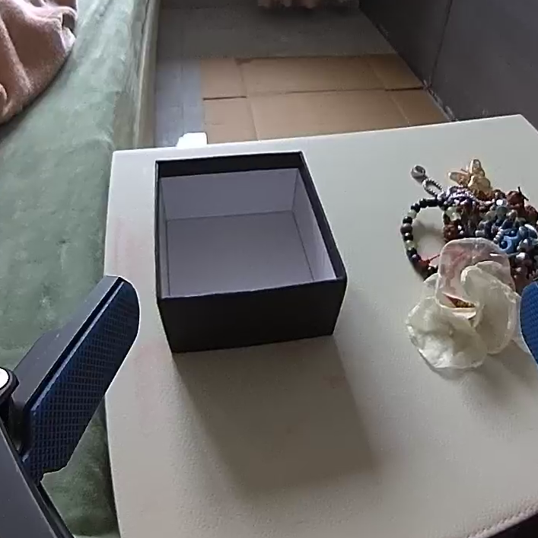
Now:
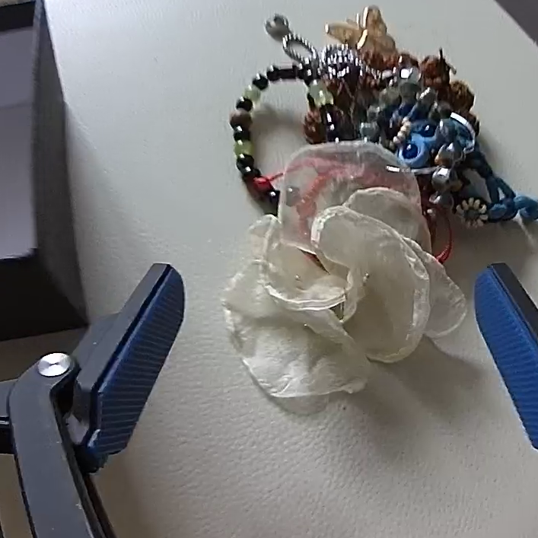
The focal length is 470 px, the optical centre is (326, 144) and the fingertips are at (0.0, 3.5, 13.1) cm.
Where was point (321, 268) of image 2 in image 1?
[456, 304]
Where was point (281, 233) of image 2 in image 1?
[439, 286]
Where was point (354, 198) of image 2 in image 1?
[477, 266]
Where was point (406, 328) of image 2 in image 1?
[503, 334]
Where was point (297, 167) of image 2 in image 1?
[446, 252]
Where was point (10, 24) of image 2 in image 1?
[282, 165]
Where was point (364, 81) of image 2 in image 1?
[475, 207]
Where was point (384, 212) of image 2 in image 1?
[493, 274]
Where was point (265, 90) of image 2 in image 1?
[419, 212]
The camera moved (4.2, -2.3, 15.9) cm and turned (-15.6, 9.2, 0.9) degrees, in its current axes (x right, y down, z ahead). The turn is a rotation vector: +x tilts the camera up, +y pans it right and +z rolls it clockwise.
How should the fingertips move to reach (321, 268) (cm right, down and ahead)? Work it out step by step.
Same point in image 1: (456, 304)
Lens distortion: too large to triangulate
Depth by eye ~ 17.6 cm
Right of the camera ~ -0.2 cm
Down from the camera ~ 4.8 cm
Offset = (right, down, depth) - fingertips = (-0.2, 4.8, 17.6) - (0.0, 3.5, 13.1) = (-0.2, 1.3, 4.5) cm
If I closed now, would that point be between the fingertips? no
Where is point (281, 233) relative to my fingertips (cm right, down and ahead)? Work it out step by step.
Same point in image 1: (439, 286)
Lens distortion: too large to triangulate
Depth by eye ~ 16.7 cm
Right of the camera = (x - centre x) * depth / focal length = (281 - 326) * 16.7 / 470 = -1.6 cm
Down from the camera = (y - centre y) * depth / focal length = (233 - 144) * 16.7 / 470 = 3.2 cm
Offset = (right, down, depth) - fingertips = (-1.6, 3.2, 16.7) - (0.0, 3.5, 13.1) = (-1.6, -0.3, 3.6) cm
If I closed now, would that point be between the fingertips? no
